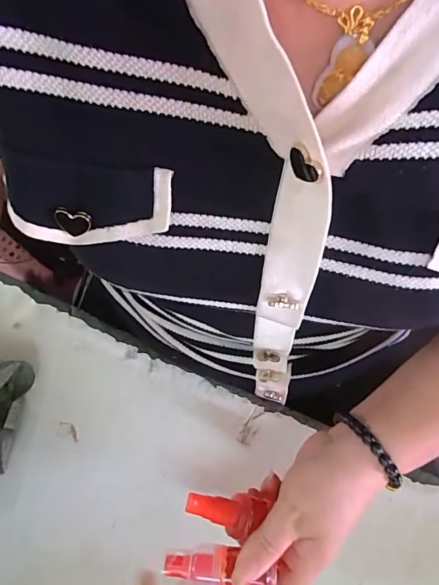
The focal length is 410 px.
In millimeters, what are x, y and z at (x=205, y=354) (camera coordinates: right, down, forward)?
(-12, 54, 347)

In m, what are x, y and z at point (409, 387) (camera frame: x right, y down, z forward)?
(0.137, 0.069, 0.291)

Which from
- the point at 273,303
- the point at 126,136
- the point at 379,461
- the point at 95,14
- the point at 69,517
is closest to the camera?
the point at 95,14

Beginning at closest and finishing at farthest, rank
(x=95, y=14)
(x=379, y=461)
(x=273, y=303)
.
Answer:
(x=95, y=14), (x=273, y=303), (x=379, y=461)

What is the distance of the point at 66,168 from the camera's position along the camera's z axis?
19.9 cm

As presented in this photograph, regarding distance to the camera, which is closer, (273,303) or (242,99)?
(242,99)

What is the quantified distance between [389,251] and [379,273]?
0.039ft

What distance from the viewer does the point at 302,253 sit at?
204mm

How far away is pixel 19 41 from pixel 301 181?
0.417 ft

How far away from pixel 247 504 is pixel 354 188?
0.709 feet

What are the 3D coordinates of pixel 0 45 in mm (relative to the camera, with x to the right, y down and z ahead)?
(-88, -98, 176)

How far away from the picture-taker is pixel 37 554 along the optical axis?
0.345 m

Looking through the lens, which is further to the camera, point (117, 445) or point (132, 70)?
point (117, 445)

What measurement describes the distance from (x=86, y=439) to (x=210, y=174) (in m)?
0.297

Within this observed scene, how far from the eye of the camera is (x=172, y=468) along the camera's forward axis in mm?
370

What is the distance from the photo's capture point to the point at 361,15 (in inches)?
5.98

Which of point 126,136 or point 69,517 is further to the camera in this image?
point 69,517

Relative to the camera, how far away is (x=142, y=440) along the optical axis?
1.251 feet

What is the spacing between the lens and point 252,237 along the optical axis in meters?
0.214

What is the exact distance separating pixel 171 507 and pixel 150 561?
0.160 ft

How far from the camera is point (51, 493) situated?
0.366m

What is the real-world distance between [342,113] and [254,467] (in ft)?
0.981

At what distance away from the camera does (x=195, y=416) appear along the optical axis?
1.270ft
